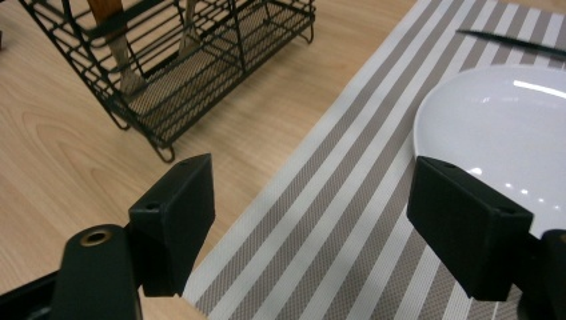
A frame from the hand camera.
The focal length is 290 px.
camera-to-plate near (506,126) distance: 23.9cm
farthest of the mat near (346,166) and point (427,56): point (427,56)
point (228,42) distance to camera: 30.5cm
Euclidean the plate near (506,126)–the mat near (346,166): 14.0cm
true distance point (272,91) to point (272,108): 2.3cm
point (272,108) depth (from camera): 26.9cm
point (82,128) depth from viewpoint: 26.8cm
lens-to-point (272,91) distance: 28.2cm
